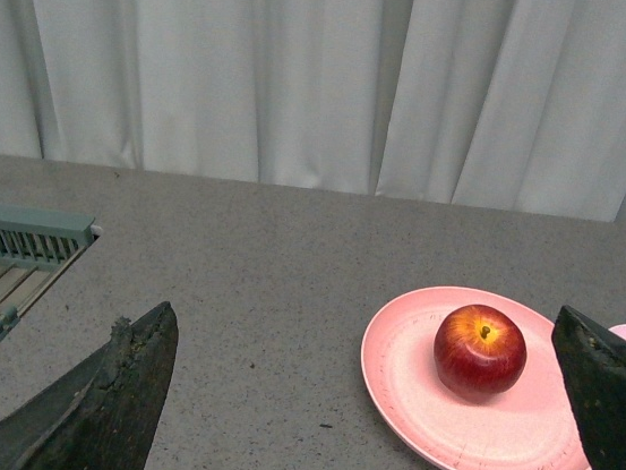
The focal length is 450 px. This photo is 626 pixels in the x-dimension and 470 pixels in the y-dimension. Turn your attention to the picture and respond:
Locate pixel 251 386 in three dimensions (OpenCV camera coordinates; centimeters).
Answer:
(-5.8, 14.4, 42.8)

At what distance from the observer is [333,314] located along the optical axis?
0.516 m

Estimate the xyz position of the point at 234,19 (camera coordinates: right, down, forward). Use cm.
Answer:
(-11.2, -30.8, 64.6)

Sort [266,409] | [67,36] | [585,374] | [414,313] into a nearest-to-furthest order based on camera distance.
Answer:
1. [585,374]
2. [266,409]
3. [414,313]
4. [67,36]

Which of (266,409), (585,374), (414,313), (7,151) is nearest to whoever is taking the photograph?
(585,374)

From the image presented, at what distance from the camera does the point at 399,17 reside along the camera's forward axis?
0.624 m

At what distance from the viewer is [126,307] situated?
512 mm

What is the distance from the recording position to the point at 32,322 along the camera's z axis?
0.490 m

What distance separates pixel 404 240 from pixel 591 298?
249 millimetres

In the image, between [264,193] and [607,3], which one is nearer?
[607,3]

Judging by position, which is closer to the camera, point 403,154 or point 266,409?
point 266,409

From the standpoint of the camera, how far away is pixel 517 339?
15.42 inches

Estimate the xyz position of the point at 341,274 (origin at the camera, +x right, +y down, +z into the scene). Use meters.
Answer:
(0.036, 0.051, 0.579)

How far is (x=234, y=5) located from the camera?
63.6cm

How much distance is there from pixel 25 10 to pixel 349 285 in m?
0.656

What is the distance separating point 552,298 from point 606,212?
276mm

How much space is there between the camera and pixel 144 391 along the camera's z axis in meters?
0.084

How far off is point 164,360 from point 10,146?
2.983 ft

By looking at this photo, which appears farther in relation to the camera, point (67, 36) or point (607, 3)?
point (67, 36)

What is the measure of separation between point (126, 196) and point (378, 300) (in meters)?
0.442

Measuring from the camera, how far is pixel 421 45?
0.613 meters

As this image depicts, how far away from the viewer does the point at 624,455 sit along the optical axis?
7.8cm

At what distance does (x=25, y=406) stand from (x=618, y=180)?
0.827m
